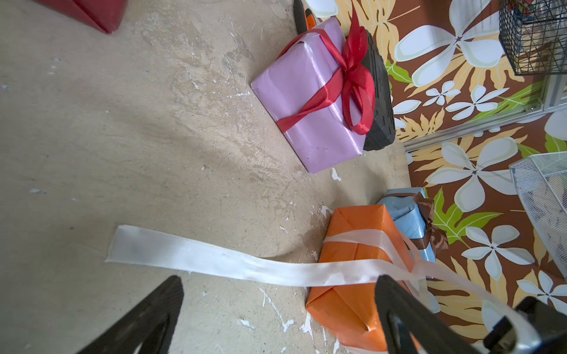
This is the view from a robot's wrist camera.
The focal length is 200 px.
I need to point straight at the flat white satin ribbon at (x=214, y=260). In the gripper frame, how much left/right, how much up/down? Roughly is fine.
Left: 6 cm / down: 4 cm
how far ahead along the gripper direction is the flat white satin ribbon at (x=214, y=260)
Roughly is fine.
About 5 cm
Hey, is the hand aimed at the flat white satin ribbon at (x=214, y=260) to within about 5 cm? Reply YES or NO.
NO
